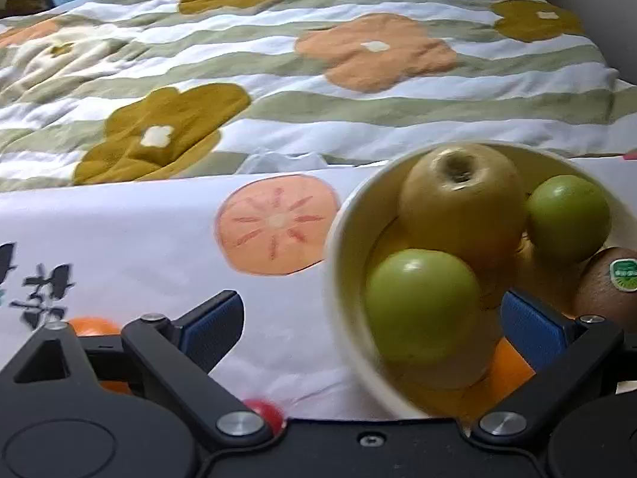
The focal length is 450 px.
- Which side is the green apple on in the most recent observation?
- Right.
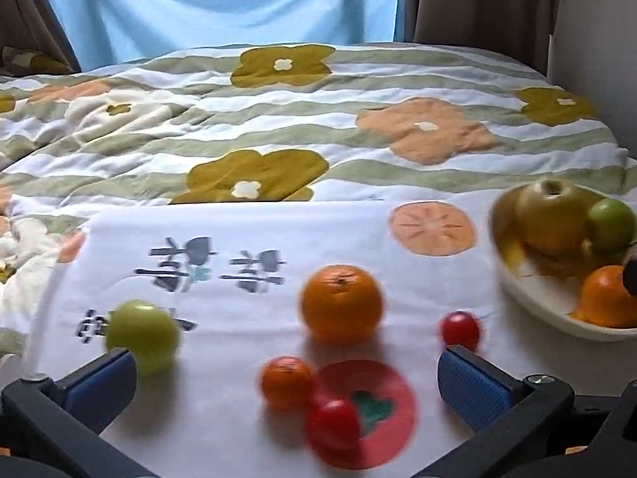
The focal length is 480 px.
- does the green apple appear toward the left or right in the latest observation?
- Left.
